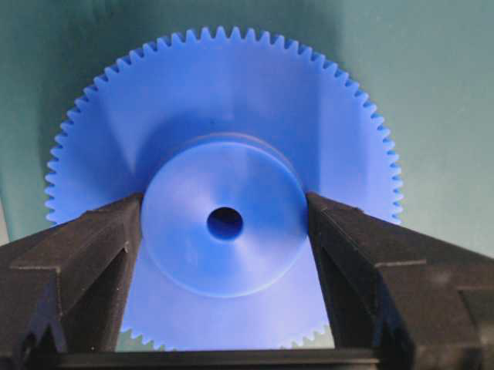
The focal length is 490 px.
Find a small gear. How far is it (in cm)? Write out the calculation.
Pixel: (221, 125)
Edges: (136, 50), (322, 327)
Span in pixels = √((322 - 136)² + (327 - 50)²) = 334 px
Physical span ≈ 11.6 cm
Distance = focal length · physical span / span in pixels = 490 · 11.6 / 334 = 17.0 cm
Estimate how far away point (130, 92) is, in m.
0.157
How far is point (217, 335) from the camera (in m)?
0.178
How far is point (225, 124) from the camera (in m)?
0.160
